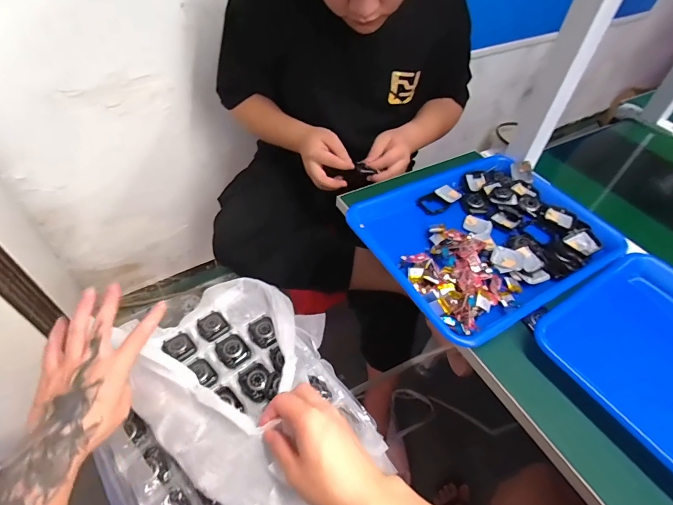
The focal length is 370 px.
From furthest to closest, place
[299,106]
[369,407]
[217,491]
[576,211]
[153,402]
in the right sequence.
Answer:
[369,407]
[299,106]
[576,211]
[153,402]
[217,491]

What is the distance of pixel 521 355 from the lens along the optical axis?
42.5 centimetres

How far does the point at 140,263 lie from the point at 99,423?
836mm

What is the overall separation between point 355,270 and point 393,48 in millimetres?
428

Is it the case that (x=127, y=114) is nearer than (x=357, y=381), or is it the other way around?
(x=127, y=114)

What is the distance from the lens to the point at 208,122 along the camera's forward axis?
95.6 cm

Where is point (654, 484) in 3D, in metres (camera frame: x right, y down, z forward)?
(0.294, 0.214, 0.344)

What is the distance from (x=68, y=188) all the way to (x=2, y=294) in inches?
12.68

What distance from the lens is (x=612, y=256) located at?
1.617ft

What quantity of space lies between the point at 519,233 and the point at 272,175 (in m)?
0.500

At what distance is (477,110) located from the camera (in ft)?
5.101

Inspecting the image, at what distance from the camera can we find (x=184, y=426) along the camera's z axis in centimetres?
41.2

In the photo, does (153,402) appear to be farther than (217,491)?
Yes

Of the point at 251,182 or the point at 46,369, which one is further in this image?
the point at 251,182

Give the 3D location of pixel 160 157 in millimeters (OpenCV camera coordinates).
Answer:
(-439, -236, 927)

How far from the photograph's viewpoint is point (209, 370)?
471 mm

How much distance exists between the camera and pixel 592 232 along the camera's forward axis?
0.519 meters

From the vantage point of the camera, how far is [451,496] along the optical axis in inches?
34.58

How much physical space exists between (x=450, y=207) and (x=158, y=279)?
0.960 meters

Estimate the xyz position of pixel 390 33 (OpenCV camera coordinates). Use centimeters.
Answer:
(9.9, -39.6, 67.4)

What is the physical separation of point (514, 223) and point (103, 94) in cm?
85.5

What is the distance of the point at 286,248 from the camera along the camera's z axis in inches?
32.76

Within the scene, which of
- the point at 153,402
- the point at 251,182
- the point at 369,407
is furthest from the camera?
the point at 369,407
